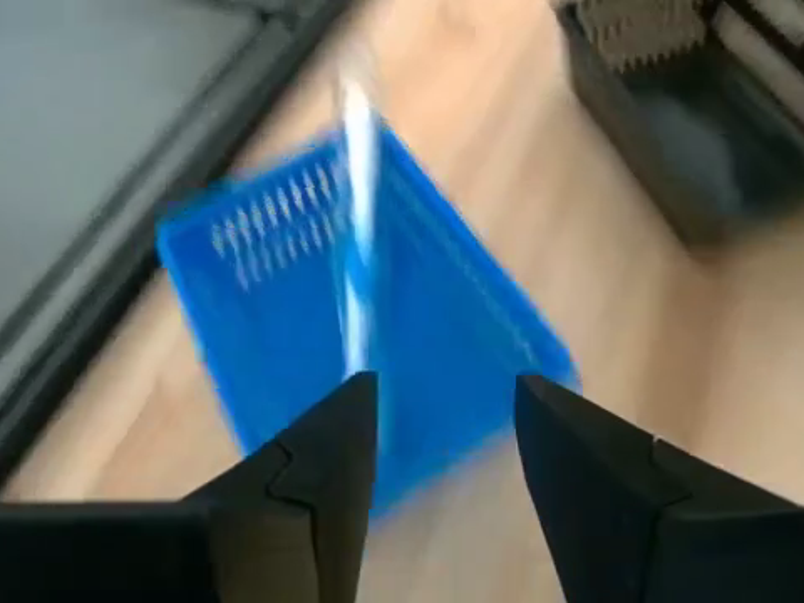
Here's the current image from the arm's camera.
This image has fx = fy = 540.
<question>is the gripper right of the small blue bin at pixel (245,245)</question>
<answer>yes</answer>
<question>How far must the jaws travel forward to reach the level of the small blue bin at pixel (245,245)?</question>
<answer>I'd say 15.4 cm.</answer>
